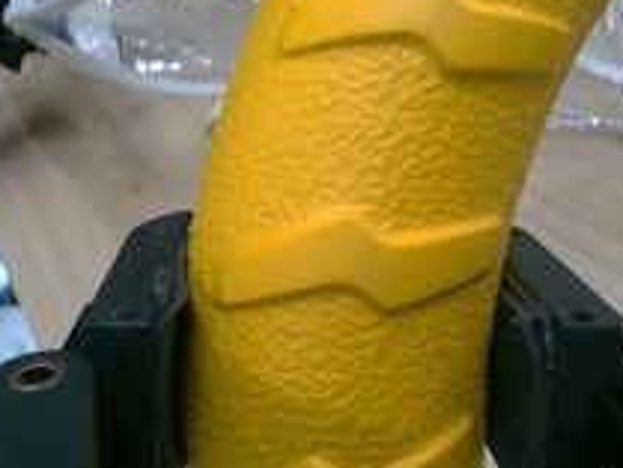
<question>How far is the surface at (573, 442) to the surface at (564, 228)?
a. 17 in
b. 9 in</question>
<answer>b.</answer>
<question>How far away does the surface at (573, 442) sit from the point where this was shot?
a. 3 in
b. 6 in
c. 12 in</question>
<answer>a.</answer>
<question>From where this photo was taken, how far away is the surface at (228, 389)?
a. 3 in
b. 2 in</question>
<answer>a.</answer>
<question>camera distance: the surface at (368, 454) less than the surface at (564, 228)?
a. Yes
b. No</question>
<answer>a.</answer>
